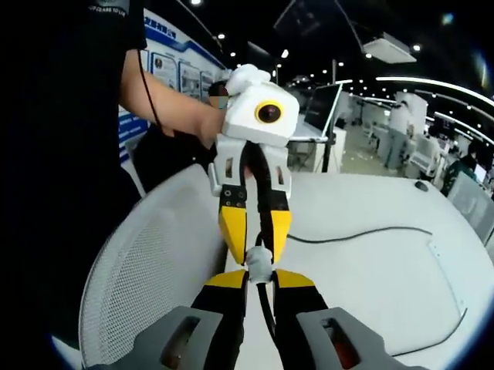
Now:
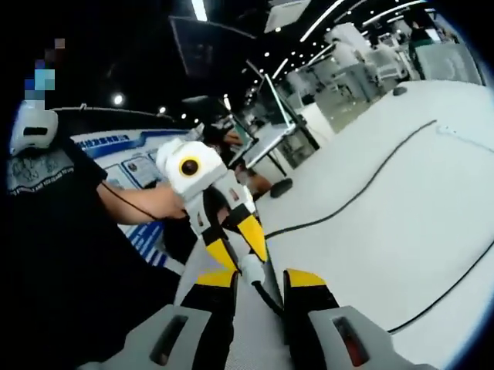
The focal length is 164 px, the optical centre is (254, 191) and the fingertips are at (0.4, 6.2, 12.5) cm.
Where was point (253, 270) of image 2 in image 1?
[265, 267]
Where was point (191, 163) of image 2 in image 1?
[275, 112]
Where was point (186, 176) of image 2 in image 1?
[256, 117]
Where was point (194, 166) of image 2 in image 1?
[274, 117]
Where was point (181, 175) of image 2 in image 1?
[254, 112]
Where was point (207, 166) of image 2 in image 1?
[280, 127]
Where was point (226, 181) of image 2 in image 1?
[277, 155]
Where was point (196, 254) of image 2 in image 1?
[172, 186]
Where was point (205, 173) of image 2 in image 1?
[269, 131]
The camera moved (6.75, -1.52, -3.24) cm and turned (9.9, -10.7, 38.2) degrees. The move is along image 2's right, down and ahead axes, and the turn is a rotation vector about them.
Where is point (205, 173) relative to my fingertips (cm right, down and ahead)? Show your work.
Match in image 1: (269, 131)
Lens distortion: small
Corrected for the turn = (269, 131) rotated by (-9.9, 10.7, -38.2) degrees = (266, 153)
Parallax in x = 266 - 205 = 61 px
Pixels from centre = 266 - 254 = 12 px
Depth = (focal length × move right - pixels from centre × move ahead) / parallax = (164 × 6.75 - 12 × (-3.24)) / 61 = (1107 - (-38.88)) / 61 = 1145.88 / 61 = 18.8 cm
Right of the camera ≈ -5.8 cm
Down from the camera ≈ -2.2 cm
From the fingertips = (right, down, depth) - fingertips = (-5.8, -2.2, 18.8) - (0.4, 6.2, 12.5) = (-6.2, -8.4, 6.3) cm
Between the fingers? no
